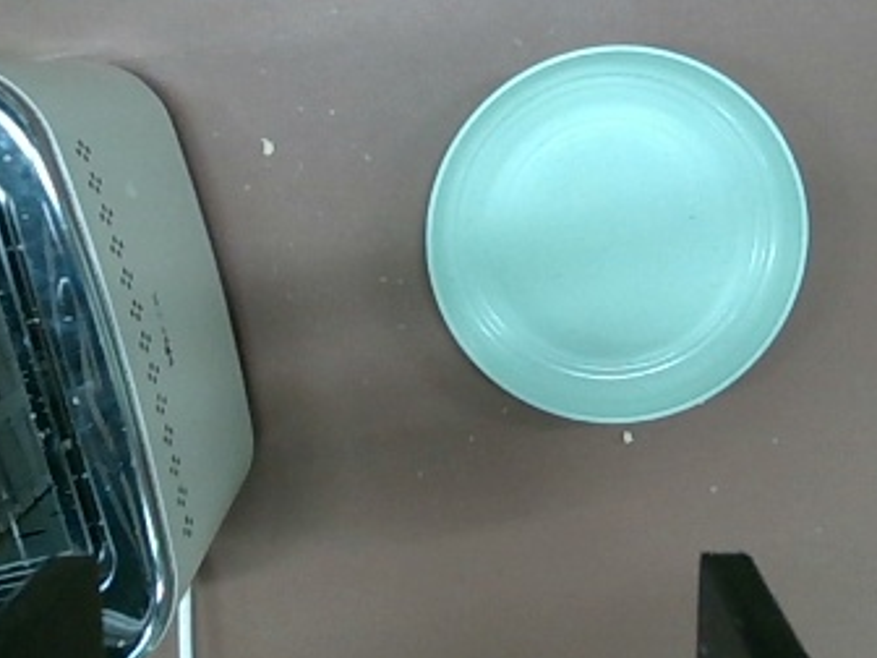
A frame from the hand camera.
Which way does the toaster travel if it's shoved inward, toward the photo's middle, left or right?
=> right
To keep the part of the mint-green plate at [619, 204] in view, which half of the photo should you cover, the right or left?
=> left
